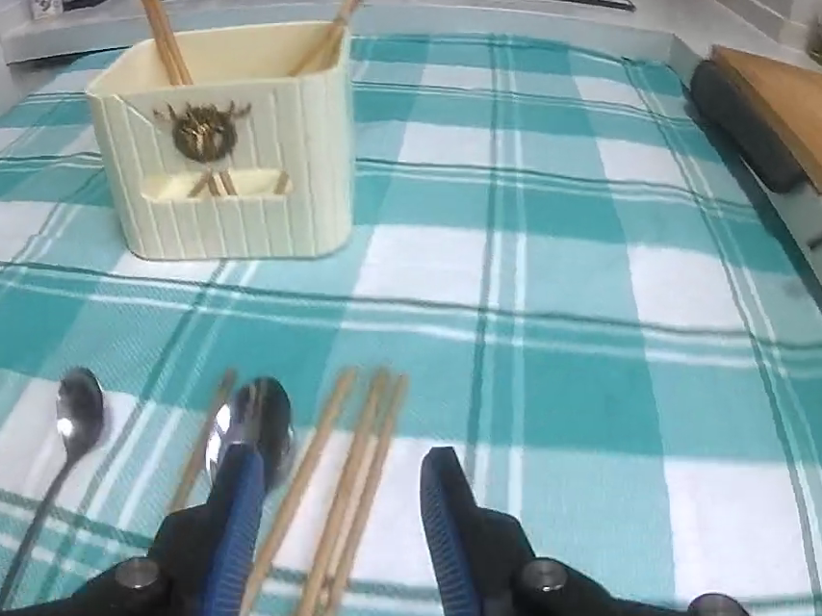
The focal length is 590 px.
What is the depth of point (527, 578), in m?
0.075
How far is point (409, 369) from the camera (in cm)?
30.4
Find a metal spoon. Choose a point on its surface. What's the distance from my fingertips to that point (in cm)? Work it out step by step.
Where the fingertips would meet: pixel (343, 466), depth ≈ 12.9 cm
Metal spoon: pixel (254, 418), depth ≈ 25.9 cm
Forward = object depth - fingertip depth = 25.9 - 12.9 = 13.0 cm
Right of the fingertips ≈ -3.8 cm
Down from the fingertips ≈ 1.5 cm
Straight-line distance = √(forward² + right² + down²) = √(13.0² + (-3.8)² + 1.5²) = 13.6 cm
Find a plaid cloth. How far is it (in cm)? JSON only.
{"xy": [629, 361], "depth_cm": 29.5}
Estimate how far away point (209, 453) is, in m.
0.262
